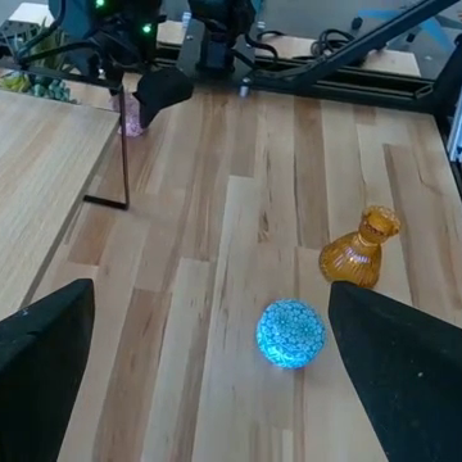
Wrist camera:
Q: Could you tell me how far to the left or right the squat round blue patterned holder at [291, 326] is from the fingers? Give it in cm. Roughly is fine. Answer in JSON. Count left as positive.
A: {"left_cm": -10}
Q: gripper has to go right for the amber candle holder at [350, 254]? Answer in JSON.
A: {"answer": true}
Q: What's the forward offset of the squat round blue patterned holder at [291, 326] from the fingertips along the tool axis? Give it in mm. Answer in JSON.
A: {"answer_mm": 250}
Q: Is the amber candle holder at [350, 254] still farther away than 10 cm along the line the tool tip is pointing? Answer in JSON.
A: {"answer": true}
